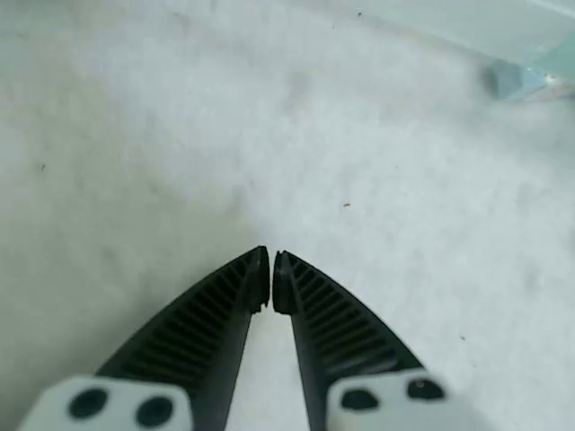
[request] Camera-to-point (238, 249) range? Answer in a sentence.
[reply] Point (238, 249) lies at roughly 17.0 centimeters from the camera.
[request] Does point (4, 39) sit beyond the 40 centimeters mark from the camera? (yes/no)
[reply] no
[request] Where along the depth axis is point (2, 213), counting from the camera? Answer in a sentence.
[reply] Along the camera's viewing axis, point (2, 213) is 15.4 centimeters out.
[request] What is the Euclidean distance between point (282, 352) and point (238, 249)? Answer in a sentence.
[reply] The real-world distance between point (282, 352) and point (238, 249) is approximately 4.6 centimeters.
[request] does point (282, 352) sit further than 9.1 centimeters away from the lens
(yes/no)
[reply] yes
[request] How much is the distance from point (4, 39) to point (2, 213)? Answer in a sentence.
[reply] distance from point (4, 39) to point (2, 213) is roughly 7.1 centimeters
